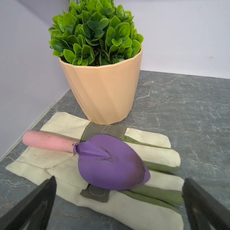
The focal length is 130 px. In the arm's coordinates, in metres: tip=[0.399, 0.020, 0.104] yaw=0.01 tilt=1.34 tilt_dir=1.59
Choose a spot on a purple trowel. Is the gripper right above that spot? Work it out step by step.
Purple trowel: pixel (113, 163)
Where the gripper would land: (118, 221)
Offset right in the image ≈ -0.004 m
Offset up in the image ≈ 0.055 m
Image right, in the arm's axes = (cos(yaw), sin(yaw)) = (cos(0.01), sin(0.01)) = (1.000, 0.010)
Image up, in the arm's axes = (-sin(yaw), cos(yaw)) = (-0.010, 1.000)
Move = offset right * image right + offset up * image up = -0.004 * (1.000, 0.010) + 0.055 * (-0.010, 1.000) = (-0.005, 0.055) m
New position = tip + move = (0.399, 0.020) + (-0.005, 0.055) = (0.394, 0.075) m
Distance to move = sqrt((-0.005)^2 + 0.055^2) = 0.055 m
Lined up (within 0.02 m)? 0.055 >= 0.02, so no
